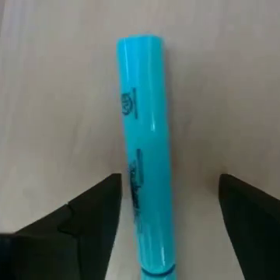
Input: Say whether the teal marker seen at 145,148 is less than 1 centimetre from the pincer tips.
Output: no
